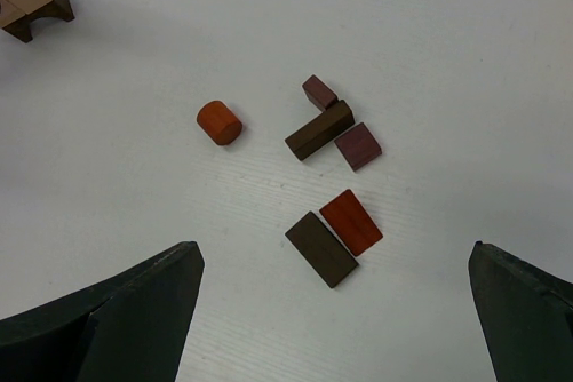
compared to the orange cylinder, the dark brown block seen at (309,236) is more to the right in this shot.
Measured against the orange cylinder, the small purple block seen at (357,144) falls to the right in the image.
For the orange cylinder versus the dark brown block seen at (309,236) in the camera frame, the vertical direction is up.
